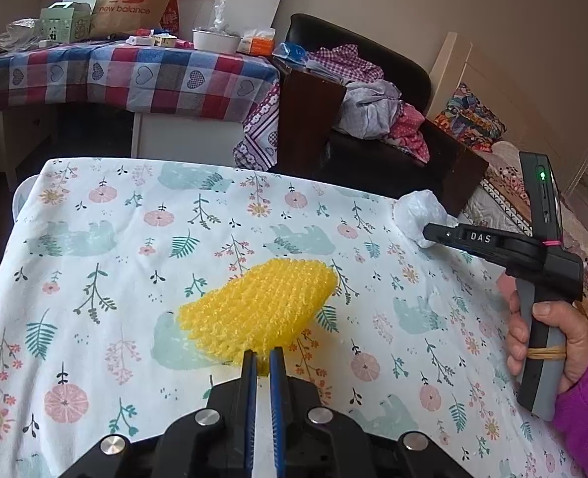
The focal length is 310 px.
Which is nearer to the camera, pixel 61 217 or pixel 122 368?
pixel 122 368

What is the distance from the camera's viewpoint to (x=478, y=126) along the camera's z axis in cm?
141.7

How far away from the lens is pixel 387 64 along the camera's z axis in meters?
1.303

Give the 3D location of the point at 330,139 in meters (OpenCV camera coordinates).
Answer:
(0.122, -0.328, 0.963)

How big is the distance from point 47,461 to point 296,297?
15.0 centimetres

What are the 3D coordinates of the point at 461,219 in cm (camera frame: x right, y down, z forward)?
(77.2, -11.4, 125.9)

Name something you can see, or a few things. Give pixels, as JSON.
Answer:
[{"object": "yellow mesh sponge", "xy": [262, 307]}]

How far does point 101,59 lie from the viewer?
2.076 ft

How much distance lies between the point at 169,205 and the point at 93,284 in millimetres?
100

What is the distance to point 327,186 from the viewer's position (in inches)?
13.05

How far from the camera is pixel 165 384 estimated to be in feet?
0.423

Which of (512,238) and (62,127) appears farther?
(62,127)

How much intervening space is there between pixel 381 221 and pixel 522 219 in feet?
3.316

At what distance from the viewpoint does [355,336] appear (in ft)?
0.659

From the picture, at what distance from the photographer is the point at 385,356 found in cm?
19.6

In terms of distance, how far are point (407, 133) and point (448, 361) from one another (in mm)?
1164

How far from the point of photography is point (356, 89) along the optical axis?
3.719ft

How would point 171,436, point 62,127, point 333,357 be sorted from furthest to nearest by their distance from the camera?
point 62,127 > point 333,357 > point 171,436
